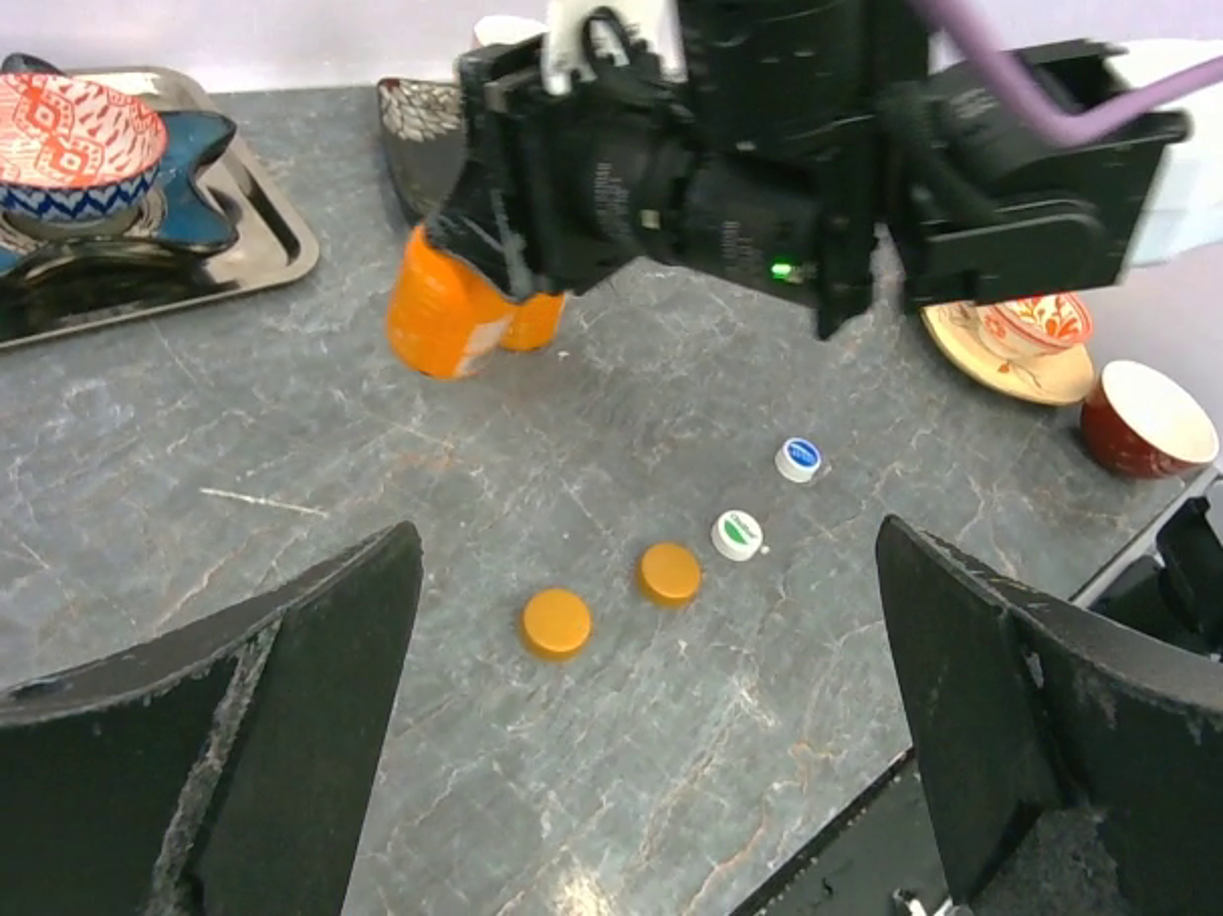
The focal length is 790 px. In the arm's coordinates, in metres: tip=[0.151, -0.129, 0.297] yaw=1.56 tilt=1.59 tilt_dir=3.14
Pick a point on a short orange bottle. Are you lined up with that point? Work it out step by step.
Short orange bottle: pixel (447, 319)
Going straight down, the gripper lands at: (455, 875)
Offset right in the image ≈ -0.056 m
Offset up in the image ≈ 0.229 m
Image right, in the arm's axes = (cos(yaw), sin(yaw)) = (cos(1.56), sin(1.56)) = (0.011, 1.000)
Image up, in the arm's axes = (-sin(yaw), cos(yaw)) = (-1.000, 0.011)
Move = offset right × image right + offset up × image up = -0.056 × (0.011, 1.000) + 0.229 × (-1.000, 0.011) = (-0.230, -0.053) m
Target = tip + move = (0.151, -0.129) + (-0.230, -0.053) = (-0.079, -0.182) m
Length of the move = √((-0.230)² + (-0.053)²) = 0.236 m
Lined up (within 0.02 m)? 0.236 ≥ 0.02, so no
